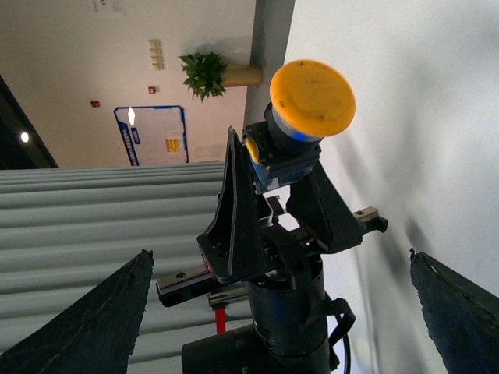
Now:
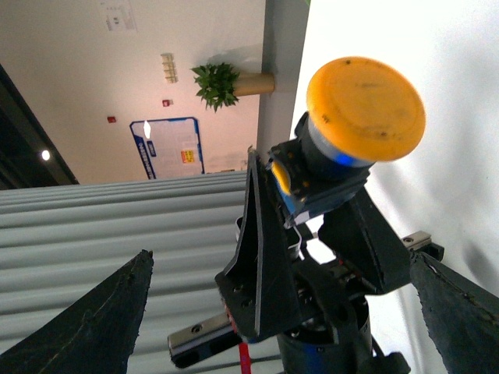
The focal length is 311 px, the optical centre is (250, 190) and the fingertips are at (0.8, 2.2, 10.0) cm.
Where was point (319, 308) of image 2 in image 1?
[281, 262]
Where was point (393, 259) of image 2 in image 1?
[342, 223]
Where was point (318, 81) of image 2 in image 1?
[278, 76]
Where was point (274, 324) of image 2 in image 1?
[244, 267]
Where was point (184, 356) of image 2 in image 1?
[169, 296]
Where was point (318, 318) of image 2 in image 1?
[280, 270]
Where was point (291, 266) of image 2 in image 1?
[258, 224]
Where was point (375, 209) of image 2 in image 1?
[328, 182]
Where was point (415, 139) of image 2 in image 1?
[345, 121]
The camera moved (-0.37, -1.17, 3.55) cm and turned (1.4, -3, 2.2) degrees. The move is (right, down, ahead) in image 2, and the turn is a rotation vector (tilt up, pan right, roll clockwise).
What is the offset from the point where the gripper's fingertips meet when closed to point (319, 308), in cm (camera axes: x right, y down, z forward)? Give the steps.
Same point in image 1: (281, 262)
Lens distortion: small
Without the rotation = (281, 262) rotated by (-1.4, 3, -2.2) degrees = (301, 269)
Shift in y = 269 − 308 = -39 px
Pixels from centre = 269 − 190 = 79 px
Depth = (focal length × move down − pixels from centre × move ahead) / shift = (311 × (-1.17) − 79 × 3.55) / (-39) = (-363.87 − 280.45) / (-39) = -644.32 / (-39) = 16.5 cm
Right of the camera = (x − centre x) × depth / focal length = (319 − 250) × 16.5 / 311 = 3.7 cm
Down from the camera = (y − centre y) × depth / focal length = (308 − 190) × 16.5 / 311 = 6.3 cm
Offset = (right, down, depth) − fingertips = (3.7, 6.3, 16.5) − (0.8, 2.2, 10.0) = (2.9, 4.1, 6.5) cm
Between the fingers? no
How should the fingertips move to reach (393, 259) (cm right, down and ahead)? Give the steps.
Same point in image 1: (342, 223)
Lens distortion: small
Without the rotation = (342, 223) rotated by (-1.4, 3, -2.2) degrees = (362, 227)
Shift in y = 227 − 259 = -32 px
Pixels from centre = 227 − 190 = 37 px
Depth = (focal length × move down − pixels from centre × move ahead) / shift = (311 × (-1.17) − 37 × 3.55) / (-32) = (-363.87 − 131.35) / (-32) = -495.22 / (-32) = 15.5 cm
Right of the camera = (x − centre x) × depth / focal length = (393 − 250) × 15.5 / 311 = 7.1 cm
Down from the camera = (y − centre y) × depth / focal length = (259 − 190) × 15.5 / 311 = 3.4 cm
Offset = (right, down, depth) − fingertips = (7.1, 3.4, 15.5) − (0.8, 2.2, 10.0) = (6.3, 1.2, 5.5) cm
Between the fingers? no
